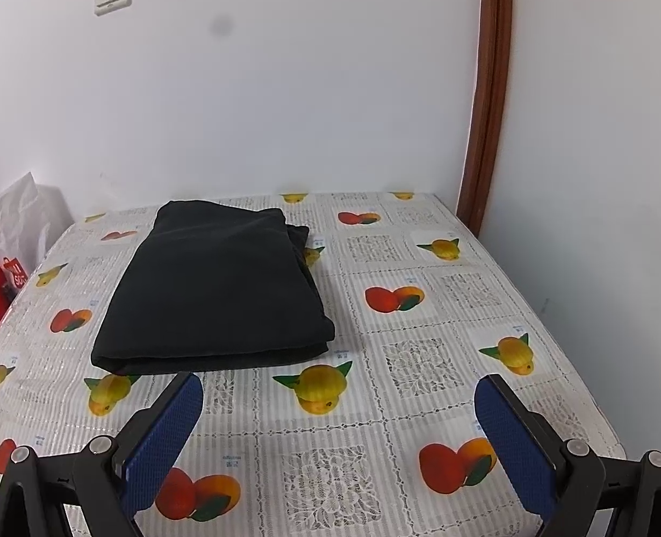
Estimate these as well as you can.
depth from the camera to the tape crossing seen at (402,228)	Not in frame
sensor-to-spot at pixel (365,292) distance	46.6 centimetres
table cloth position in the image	(386,345)
